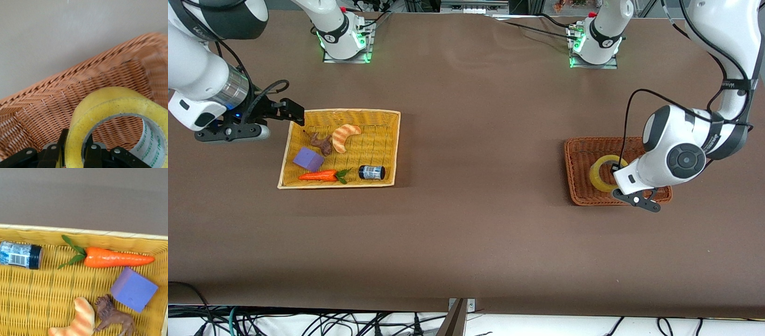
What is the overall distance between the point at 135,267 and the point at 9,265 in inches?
10.01

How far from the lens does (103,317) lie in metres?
0.480

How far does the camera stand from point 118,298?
1.464 feet

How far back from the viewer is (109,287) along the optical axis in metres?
0.504

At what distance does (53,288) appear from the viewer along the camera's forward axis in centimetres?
50.4

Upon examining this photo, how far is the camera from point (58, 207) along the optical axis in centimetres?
49.0

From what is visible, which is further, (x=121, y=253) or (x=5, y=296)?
(x=5, y=296)

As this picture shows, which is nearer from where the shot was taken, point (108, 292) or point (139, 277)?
point (139, 277)

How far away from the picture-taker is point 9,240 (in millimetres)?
481

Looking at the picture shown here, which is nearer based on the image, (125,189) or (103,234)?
(103,234)

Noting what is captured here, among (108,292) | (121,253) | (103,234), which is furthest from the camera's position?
(108,292)

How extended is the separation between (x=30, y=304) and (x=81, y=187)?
10.47 inches

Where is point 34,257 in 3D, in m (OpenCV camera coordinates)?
(-0.093, 0.010, 0.449)

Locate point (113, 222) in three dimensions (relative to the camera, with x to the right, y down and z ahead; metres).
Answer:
(0.059, -0.059, 0.493)

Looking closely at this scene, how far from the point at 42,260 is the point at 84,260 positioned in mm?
87

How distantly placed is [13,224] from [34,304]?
176 millimetres

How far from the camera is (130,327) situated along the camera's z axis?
0.494m

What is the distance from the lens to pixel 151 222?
0.493 m

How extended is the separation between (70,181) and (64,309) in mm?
265

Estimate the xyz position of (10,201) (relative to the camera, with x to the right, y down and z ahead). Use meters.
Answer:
(-0.148, -0.101, 0.489)

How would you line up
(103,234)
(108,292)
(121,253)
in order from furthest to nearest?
(108,292) → (121,253) → (103,234)

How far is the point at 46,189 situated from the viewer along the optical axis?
48.7 cm

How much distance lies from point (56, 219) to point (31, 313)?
20.9cm
